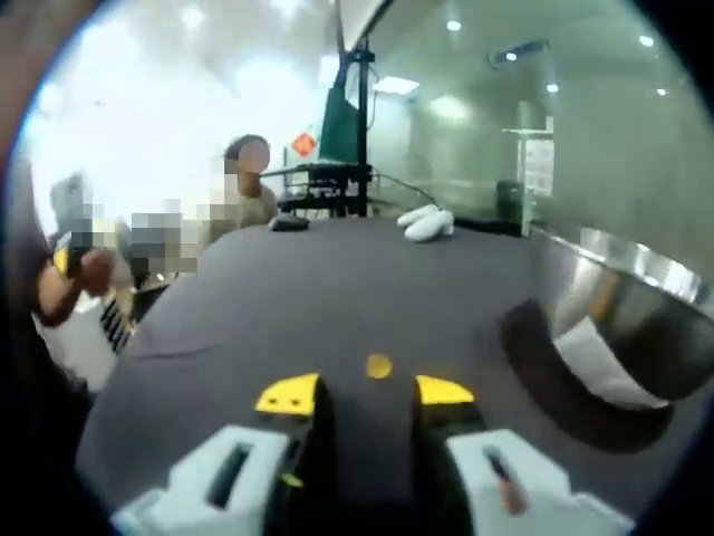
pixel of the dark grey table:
(336, 290)
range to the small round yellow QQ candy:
13.7 cm
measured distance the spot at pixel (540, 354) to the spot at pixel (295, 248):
37.4 cm
